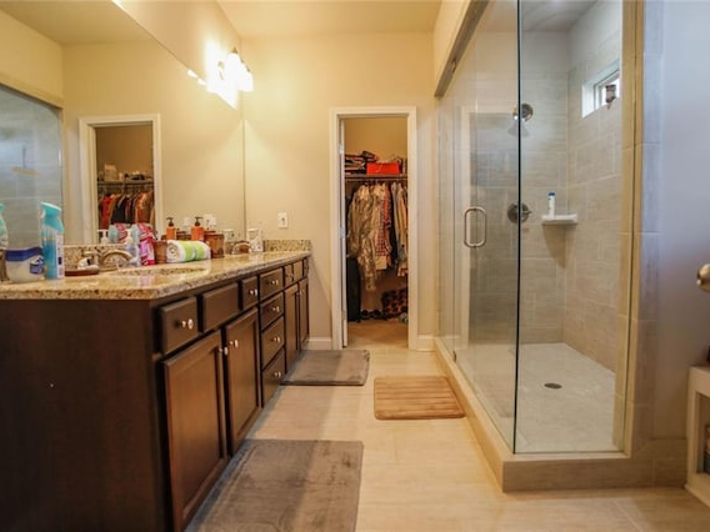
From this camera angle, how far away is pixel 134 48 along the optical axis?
1905mm

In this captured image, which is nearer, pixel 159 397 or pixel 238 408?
pixel 159 397

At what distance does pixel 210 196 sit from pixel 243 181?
22.0 inches

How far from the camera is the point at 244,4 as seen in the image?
8.88ft

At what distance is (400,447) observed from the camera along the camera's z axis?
5.64 feet

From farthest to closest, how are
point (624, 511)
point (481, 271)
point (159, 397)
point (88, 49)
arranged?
point (481, 271) → point (88, 49) → point (624, 511) → point (159, 397)

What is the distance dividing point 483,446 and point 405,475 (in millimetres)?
378

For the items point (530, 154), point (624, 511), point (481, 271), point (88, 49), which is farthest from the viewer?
point (530, 154)

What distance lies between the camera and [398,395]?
2265 millimetres

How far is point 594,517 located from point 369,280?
10.1 feet

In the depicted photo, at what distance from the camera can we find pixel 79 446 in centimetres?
109

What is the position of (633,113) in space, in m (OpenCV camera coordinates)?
(0.98, -0.54, 1.35)

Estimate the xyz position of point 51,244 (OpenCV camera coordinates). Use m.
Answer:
(-1.00, -0.07, 1.32)

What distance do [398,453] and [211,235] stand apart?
1.68 meters

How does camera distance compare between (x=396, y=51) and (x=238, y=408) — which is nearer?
(x=238, y=408)

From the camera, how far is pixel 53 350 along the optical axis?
3.50 ft

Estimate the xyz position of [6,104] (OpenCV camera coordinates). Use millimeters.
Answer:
(-1110, -517, 1279)

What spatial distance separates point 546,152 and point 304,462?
2633 millimetres

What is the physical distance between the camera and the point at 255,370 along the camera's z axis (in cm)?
186

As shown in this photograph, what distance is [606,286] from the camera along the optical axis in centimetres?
249

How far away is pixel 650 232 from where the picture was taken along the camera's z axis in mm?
1330

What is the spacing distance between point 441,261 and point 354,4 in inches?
76.8

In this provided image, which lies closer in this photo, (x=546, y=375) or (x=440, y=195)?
(x=546, y=375)
